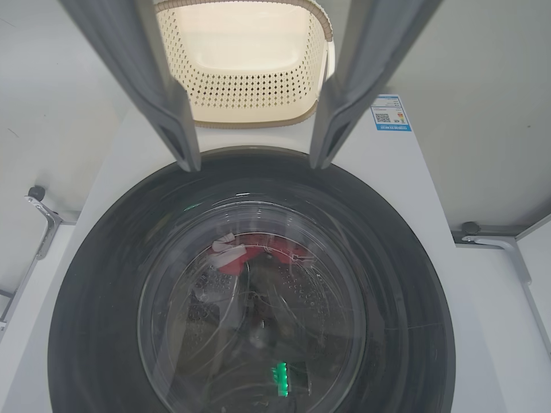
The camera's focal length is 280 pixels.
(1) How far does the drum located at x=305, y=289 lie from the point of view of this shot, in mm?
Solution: 437 millimetres
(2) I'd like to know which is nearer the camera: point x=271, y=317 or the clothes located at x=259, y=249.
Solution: Point x=271, y=317
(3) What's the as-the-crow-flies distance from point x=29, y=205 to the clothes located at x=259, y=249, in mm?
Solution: 1125 millimetres
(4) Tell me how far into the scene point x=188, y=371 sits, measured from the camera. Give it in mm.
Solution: 331 millimetres
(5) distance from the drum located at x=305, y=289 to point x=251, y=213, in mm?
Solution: 147 millimetres
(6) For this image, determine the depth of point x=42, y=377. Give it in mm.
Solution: 292 millimetres
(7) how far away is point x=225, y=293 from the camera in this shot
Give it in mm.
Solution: 433 millimetres
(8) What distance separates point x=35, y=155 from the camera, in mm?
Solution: 798 millimetres
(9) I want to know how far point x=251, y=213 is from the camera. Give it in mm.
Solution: 437 millimetres
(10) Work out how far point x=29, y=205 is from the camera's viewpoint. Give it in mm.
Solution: 1056 millimetres
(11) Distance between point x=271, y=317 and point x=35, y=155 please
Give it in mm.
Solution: 878 millimetres
